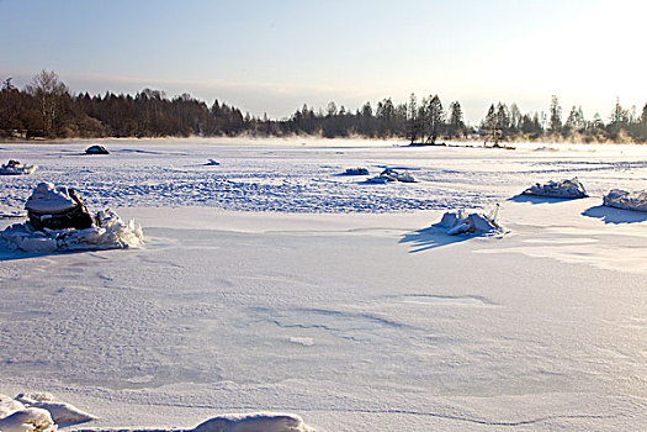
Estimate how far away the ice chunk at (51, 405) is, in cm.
227.0
